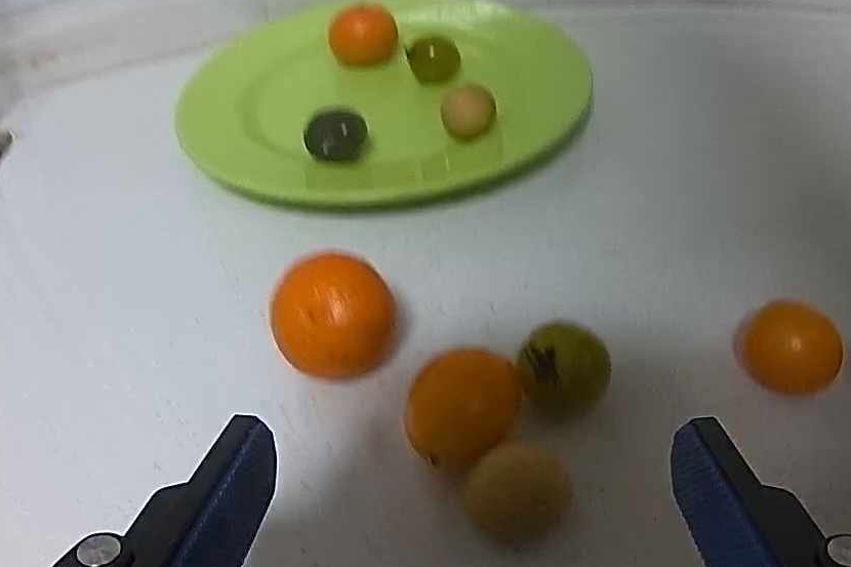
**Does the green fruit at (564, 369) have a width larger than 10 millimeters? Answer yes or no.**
yes

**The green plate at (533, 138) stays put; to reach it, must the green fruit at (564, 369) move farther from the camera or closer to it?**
farther

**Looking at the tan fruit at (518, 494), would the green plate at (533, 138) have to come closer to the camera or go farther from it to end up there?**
closer

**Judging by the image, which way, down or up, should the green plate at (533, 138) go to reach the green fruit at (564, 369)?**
down

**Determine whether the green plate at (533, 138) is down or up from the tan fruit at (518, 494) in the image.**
up

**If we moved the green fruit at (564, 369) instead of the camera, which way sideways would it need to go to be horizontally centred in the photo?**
left

